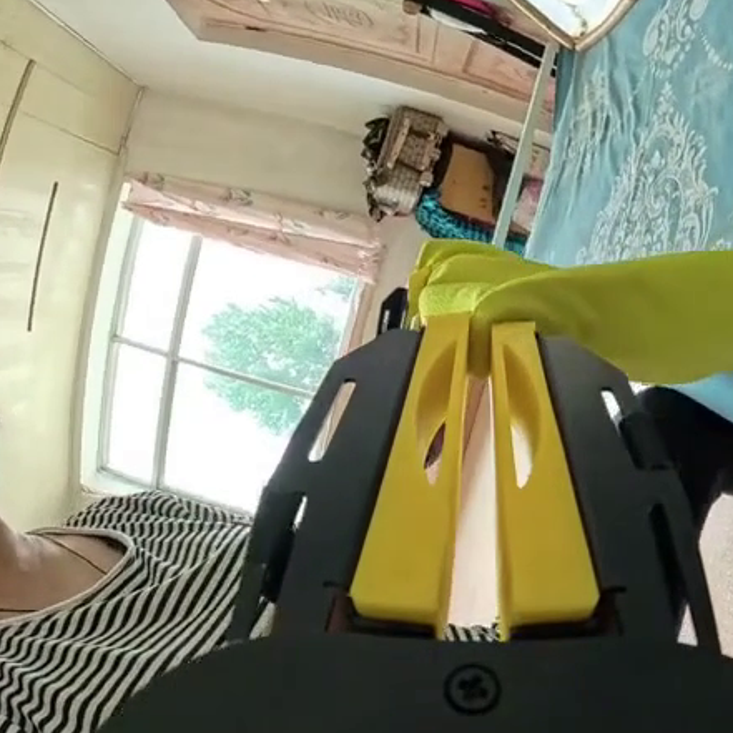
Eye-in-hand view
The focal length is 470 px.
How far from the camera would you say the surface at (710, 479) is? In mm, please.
531mm
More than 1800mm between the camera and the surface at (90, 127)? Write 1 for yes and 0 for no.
1
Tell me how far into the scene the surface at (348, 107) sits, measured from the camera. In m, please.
3.170m
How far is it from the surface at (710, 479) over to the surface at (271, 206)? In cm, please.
386.2cm
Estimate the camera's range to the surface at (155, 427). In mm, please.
4951mm
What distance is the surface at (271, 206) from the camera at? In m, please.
3.838m
